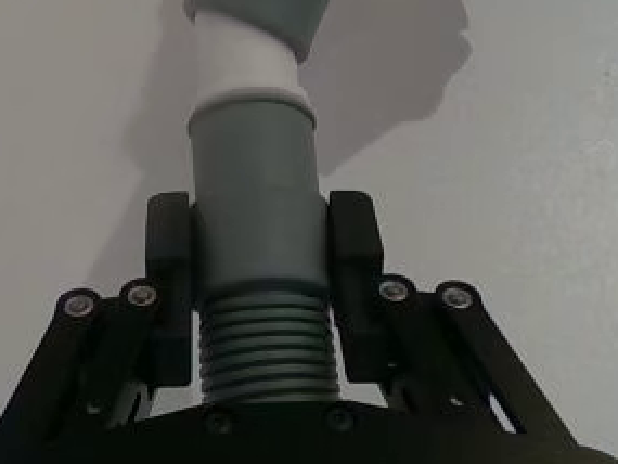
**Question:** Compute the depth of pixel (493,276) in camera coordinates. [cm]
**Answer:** Pixel (493,276) appears at a camera distance of 25.0 cm.

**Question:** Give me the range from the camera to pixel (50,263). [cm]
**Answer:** The camera sees pixel (50,263) at a depth of 24.0 cm.

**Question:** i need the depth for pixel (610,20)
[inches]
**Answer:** Pixel (610,20) has a depth from the camera of 11.8 in.

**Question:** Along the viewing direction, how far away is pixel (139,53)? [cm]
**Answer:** The camera sees pixel (139,53) at a depth of 28.2 cm.

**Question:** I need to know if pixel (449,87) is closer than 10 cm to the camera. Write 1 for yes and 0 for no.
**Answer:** 0

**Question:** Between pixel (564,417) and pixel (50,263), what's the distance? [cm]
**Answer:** Going straight from pixel (564,417) to pixel (50,263) covers 14.3 cm.

